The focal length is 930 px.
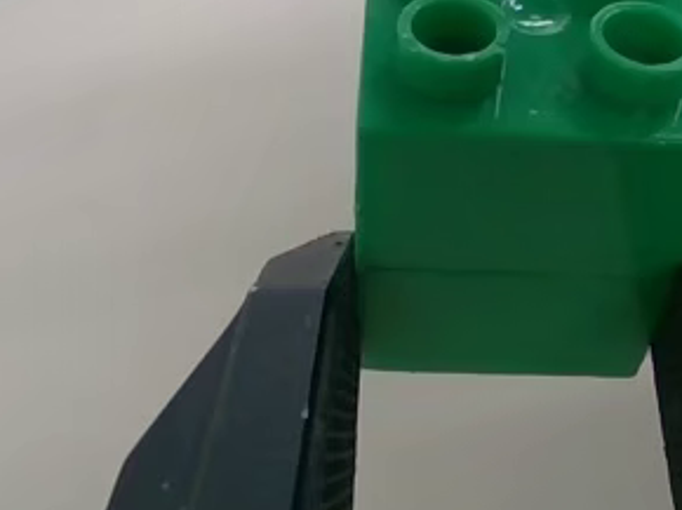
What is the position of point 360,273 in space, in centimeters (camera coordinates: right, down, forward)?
(0.2, 0.2, 9.5)

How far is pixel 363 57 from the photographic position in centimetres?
8.6

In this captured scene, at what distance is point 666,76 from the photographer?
3.00 inches

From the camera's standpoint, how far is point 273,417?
6.8 cm

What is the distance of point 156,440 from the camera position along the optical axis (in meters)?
0.069

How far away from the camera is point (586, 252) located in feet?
0.293

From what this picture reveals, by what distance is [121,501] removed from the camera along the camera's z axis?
6.7cm

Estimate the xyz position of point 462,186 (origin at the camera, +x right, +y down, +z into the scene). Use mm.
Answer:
(11, -6, 85)

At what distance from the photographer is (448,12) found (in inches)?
3.33

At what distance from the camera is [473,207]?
0.087 m

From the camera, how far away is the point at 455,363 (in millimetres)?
103

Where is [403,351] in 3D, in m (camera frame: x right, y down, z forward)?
(0.007, 0.011, 0.103)
